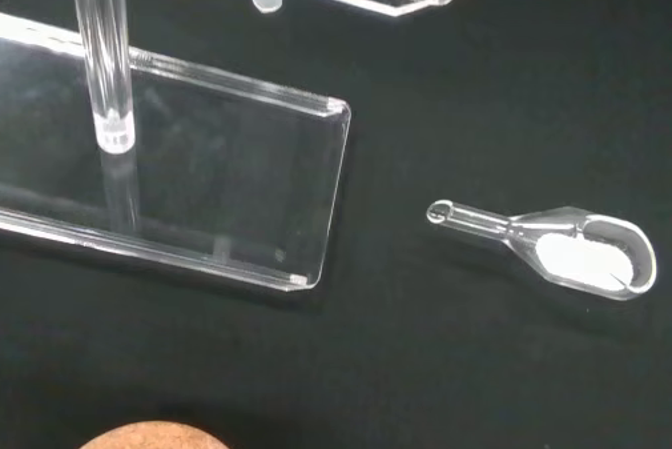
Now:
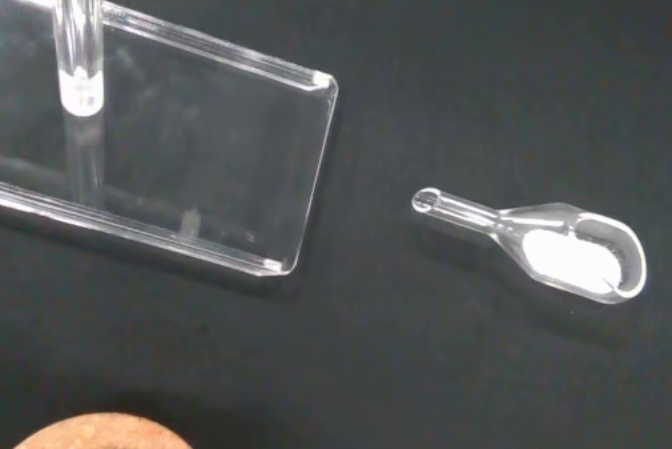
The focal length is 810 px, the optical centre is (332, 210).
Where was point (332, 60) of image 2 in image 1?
[343, 86]
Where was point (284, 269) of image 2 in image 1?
[309, 283]
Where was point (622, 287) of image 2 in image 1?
[634, 283]
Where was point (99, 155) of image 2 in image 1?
[133, 188]
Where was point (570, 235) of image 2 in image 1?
[578, 236]
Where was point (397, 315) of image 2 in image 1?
[418, 320]
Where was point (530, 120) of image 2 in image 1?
[536, 130]
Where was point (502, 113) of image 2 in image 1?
[508, 125]
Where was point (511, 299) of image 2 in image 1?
[527, 300]
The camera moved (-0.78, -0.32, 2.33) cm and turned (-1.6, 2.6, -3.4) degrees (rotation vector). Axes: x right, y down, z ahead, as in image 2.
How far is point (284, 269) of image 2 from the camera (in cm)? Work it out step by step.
Match in image 1: (309, 283)
Lens distortion: small
With the camera's turn undone = (309, 283) rotated by (1.6, -2.6, 3.4) degrees = (269, 258)
Disparity in x = 269 - 284 = -15 px
Pixels from centre = 269 - 332 = -63 px
Depth = (focal length * move right - pixels from centre * move ahead) / disparity = (810 * (-0.78) - (-63) * 2.33) / (-15) = (-631.8 - (-146.79)) / (-15) = -485.01 / (-15) = 32.3 cm
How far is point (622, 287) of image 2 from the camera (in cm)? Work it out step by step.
Match in image 1: (634, 283)
Lens distortion: small
With the camera's turn undone = (634, 283) rotated by (1.6, -2.6, 3.4) degrees = (588, 276)
Disparity in x = 588 - 622 = -34 px
Pixels from centre = 588 - 332 = 256 px
Depth = (focal length * move right - pixels from centre * move ahead) / disparity = (810 * (-0.78) - 256 * 2.33) / (-34) = (-631.8 - 596.48) / (-34) = -1228.28 / (-34) = 36.1 cm
